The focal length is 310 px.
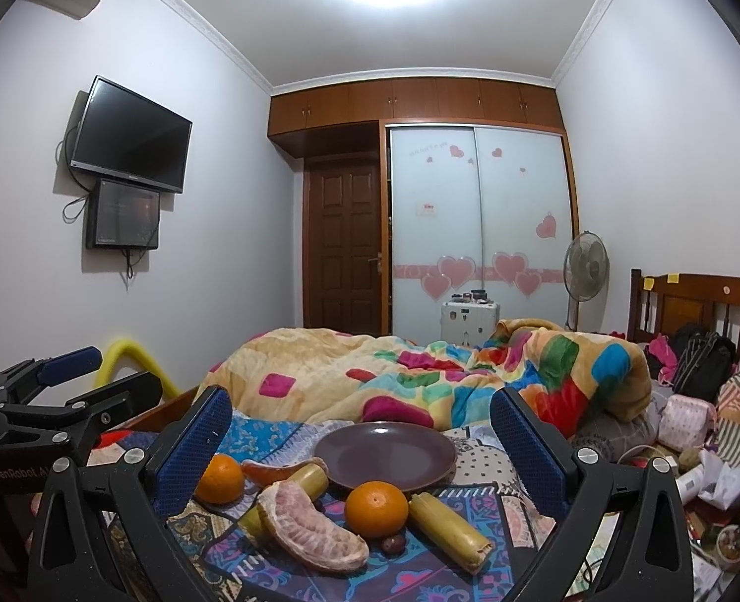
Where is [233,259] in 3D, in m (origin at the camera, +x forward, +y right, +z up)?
(2.025, -0.972, 0.300)

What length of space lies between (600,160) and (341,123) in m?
2.00

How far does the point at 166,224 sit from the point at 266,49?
156.5 cm

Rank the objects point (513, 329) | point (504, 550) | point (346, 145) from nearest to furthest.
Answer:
point (504, 550) < point (513, 329) < point (346, 145)

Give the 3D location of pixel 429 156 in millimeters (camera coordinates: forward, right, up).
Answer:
(2168, 469, 1123)

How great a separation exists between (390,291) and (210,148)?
1.65 meters

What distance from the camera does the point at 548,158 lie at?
1950 millimetres

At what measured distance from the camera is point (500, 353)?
1159mm

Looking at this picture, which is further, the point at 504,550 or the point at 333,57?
the point at 333,57

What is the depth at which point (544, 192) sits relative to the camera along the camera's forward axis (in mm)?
1992

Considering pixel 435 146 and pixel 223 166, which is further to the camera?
pixel 435 146

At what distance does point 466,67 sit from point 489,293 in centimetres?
188.9

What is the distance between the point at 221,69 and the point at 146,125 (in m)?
0.97

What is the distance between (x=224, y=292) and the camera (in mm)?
1933

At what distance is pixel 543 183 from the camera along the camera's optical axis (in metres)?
1.98

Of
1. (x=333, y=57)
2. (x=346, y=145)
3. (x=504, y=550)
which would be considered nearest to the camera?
(x=504, y=550)

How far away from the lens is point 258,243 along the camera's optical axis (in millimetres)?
2354

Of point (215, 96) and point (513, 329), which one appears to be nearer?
point (513, 329)

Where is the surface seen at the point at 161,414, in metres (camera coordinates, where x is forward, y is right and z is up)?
(0.650, -0.563, -0.307)

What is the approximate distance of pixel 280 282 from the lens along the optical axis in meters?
2.80

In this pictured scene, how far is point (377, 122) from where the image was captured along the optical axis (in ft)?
7.22

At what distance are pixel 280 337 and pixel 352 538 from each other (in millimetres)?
857

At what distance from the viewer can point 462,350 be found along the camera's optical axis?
3.999 feet
